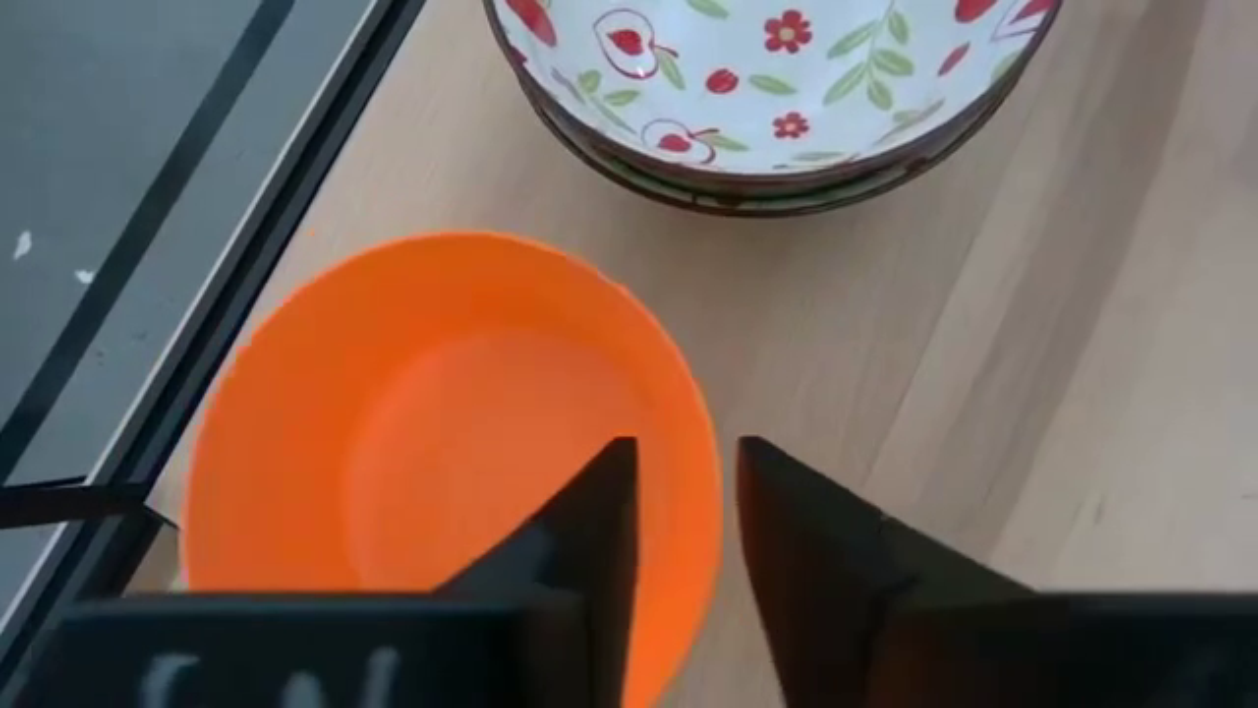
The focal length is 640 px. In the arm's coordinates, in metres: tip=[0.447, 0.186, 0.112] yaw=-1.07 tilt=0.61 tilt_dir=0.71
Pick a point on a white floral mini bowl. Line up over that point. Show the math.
White floral mini bowl: at (783, 89)
Where the gripper would land: (711, 495)
Gap right in the image ≈ 0.025 m
Gap up in the image ≈ 0.107 m
Image right, in the arm's axes = (cos(yaw), sin(yaw)) = (cos(-1.07), sin(-1.07)) = (0.480, -0.877)
Image up, in the arm's axes = (-sin(yaw), cos(yaw)) = (0.877, 0.480)
Move = gap right · image right + gap up · image up = 0.025 · (0.480, -0.877) + 0.107 · (0.877, 0.480) = (0.106, 0.029) m
Target = tip + move = (0.447, 0.186) + (0.106, 0.029) = (0.553, 0.215) m
Length of the move = √(0.106² + 0.029²) = 0.110 m
Lined up before the move (within 0.02 m)? 0.110 ≥ 0.02, so no
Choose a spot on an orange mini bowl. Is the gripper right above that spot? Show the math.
Orange mini bowl: at (439, 380)
Where the gripper would land: (711, 495)
Gap right in the image ≈ -0.090 m
Gap up in the image ≈ 0.038 m
Image right, in the arm's axes = (cos(yaw), sin(yaw)) = (cos(-1.07), sin(-1.07)) = (0.480, -0.877)
Image up, in the arm's axes = (-sin(yaw), cos(yaw)) = (0.877, 0.480)
Move = gap right · image right + gap up · image up = -0.090 · (0.480, -0.877) + 0.038 · (0.877, 0.480) = (-0.010, 0.097) m
Target = tip + move = (0.447, 0.186) + (-0.010, 0.097) = (0.437, 0.283) m
Length of the move = √((-0.010)² + 0.097²) = 0.098 m
Lined up (within 0.02 m)? 0.098 ≥ 0.02, so no
